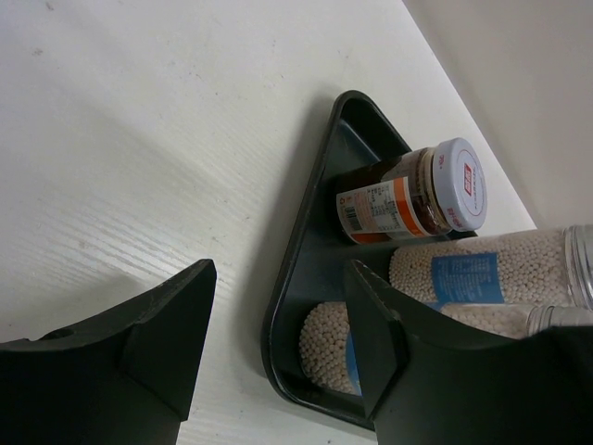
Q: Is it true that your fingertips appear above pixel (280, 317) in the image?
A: yes
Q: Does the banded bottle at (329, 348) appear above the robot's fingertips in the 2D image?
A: no
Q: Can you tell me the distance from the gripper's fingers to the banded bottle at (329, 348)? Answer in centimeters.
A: ~9.2 centimeters
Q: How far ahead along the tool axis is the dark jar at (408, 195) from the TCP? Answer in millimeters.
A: ~83 millimeters
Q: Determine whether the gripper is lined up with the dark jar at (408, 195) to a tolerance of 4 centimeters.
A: no
